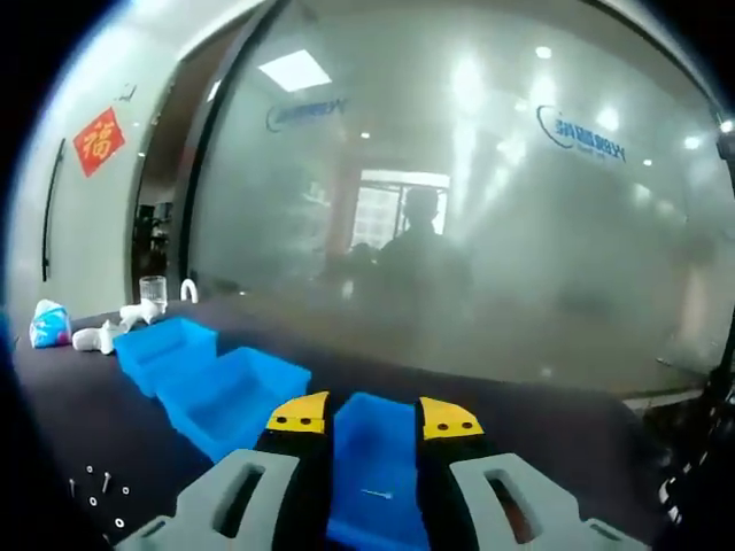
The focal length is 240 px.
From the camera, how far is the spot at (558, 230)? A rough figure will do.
Measured from the camera, the spot at (558, 230) is 351 millimetres away.
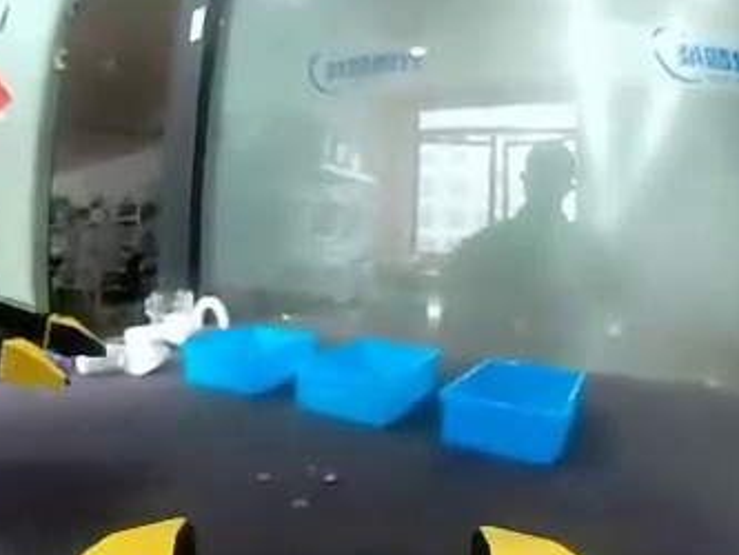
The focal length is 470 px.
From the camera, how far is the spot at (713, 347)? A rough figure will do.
Measured from the camera, the spot at (713, 347) is 586 millimetres away.
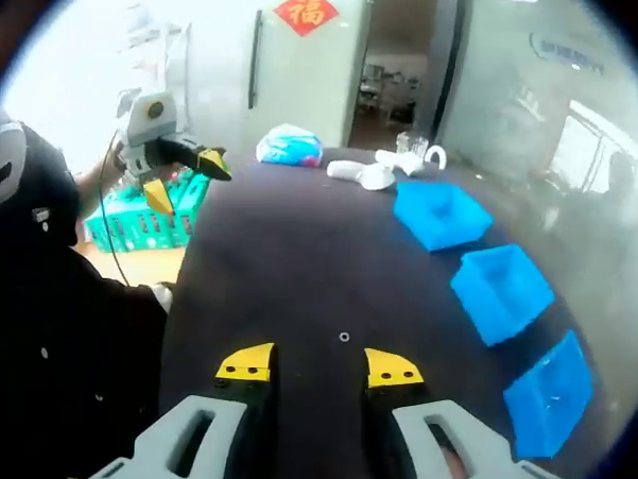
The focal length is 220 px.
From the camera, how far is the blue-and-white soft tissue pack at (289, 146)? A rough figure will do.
Measured from the camera, the blue-and-white soft tissue pack at (289, 146) is 455 millimetres away.
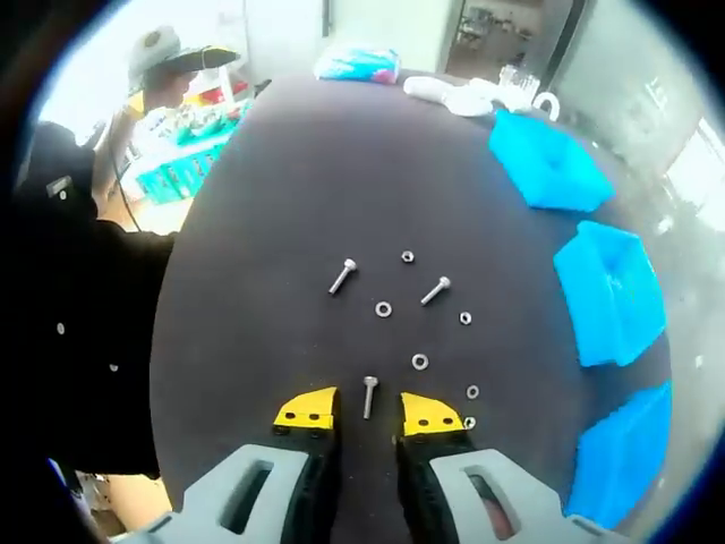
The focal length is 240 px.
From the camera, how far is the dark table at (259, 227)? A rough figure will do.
Measured from the camera, the dark table at (259, 227) is 168 millimetres away.
